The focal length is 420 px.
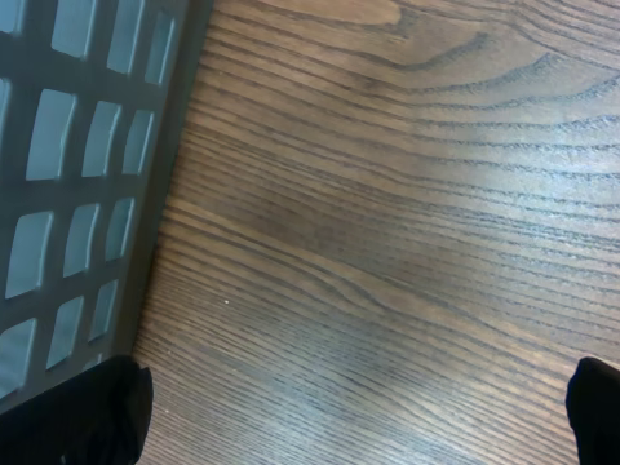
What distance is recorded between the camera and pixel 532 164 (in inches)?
7.14

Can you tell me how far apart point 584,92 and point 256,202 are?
160mm

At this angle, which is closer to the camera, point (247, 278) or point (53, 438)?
point (53, 438)

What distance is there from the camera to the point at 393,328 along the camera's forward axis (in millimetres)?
207

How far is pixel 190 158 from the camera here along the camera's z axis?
0.22m

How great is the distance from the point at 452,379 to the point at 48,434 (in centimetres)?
17.9

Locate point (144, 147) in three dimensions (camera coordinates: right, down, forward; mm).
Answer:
(-66, -34, 174)

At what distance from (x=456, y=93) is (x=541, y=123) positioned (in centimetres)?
4.0

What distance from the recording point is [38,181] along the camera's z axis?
0.12 meters

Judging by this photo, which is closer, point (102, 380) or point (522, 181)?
point (102, 380)

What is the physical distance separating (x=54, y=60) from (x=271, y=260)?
129 millimetres

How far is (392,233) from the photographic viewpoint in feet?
0.66

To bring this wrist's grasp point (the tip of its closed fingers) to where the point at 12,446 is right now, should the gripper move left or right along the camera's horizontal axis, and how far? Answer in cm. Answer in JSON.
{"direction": "left", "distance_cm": 5.0}

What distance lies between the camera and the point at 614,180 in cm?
17.3

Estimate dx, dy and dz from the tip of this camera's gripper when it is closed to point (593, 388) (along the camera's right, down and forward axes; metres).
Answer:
(0.050, -0.002, -0.016)

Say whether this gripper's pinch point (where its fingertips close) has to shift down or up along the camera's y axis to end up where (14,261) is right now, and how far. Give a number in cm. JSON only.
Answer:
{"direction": "up", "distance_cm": 2.5}

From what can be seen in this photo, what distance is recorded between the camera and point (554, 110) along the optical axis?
17.6 cm

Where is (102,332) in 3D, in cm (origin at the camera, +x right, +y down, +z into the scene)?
(-9.2, 4.5, 19.4)

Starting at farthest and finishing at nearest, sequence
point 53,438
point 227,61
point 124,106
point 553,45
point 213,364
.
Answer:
point 213,364
point 227,61
point 553,45
point 124,106
point 53,438

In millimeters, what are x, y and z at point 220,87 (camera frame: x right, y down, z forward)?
(-44, -73, 214)

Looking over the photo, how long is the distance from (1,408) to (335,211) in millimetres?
146

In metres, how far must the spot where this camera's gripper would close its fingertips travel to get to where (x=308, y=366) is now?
0.13

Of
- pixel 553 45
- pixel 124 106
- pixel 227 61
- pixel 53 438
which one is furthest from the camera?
pixel 227 61

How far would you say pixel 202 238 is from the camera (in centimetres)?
22.8

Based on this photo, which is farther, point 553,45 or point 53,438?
point 553,45

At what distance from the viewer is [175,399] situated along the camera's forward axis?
0.24 meters

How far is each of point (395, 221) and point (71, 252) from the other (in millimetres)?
133
